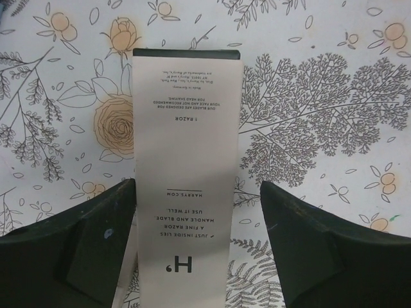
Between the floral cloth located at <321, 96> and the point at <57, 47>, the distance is 16.9 centimetres.
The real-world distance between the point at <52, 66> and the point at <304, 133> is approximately 16.8 centimetres.
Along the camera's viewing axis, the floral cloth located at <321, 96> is 16.1 centimetres out.
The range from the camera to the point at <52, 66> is 15.7 centimetres.
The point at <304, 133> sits 16.7 centimetres from the camera.
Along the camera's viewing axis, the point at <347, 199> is 17.9 centimetres out.
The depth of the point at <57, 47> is 15.4 centimetres.
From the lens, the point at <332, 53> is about 15.4 centimetres away.
